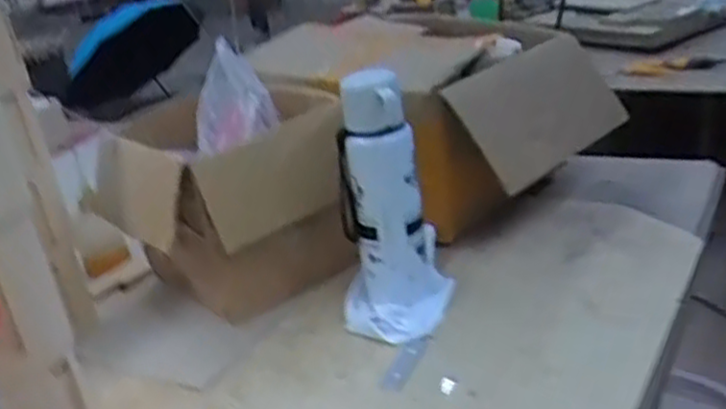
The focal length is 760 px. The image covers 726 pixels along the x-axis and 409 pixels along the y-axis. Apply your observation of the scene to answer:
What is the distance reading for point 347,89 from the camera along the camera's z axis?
747mm

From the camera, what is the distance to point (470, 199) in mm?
855

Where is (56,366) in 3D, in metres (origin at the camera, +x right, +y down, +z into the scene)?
(-0.190, 0.100, 0.467)

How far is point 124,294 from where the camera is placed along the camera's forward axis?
96.4 centimetres

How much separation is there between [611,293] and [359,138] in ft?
1.03

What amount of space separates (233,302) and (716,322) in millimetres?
1355

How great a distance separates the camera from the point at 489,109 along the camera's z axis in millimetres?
1019

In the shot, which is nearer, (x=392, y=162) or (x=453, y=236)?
(x=392, y=162)

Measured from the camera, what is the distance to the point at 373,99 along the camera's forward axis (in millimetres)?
733

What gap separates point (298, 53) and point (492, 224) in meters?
0.46

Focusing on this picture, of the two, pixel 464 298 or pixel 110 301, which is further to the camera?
pixel 110 301

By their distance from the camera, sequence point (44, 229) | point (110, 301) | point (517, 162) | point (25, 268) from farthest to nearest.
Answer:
point (517, 162)
point (110, 301)
point (44, 229)
point (25, 268)

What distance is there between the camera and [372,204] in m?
0.78

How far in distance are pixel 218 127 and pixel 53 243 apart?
0.786 feet

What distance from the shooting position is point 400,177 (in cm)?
76.8

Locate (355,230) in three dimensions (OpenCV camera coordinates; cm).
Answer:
(-0.8, 2.8, 79.9)

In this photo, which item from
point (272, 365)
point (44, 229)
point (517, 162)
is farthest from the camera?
point (517, 162)

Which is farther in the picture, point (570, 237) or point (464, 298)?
point (570, 237)

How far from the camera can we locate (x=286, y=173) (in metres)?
0.81

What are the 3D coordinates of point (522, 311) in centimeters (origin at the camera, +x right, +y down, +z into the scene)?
(17.0, 11.4, 80.4)

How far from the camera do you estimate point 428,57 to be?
35.87 inches

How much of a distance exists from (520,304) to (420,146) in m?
0.20

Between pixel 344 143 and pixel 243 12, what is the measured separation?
938mm
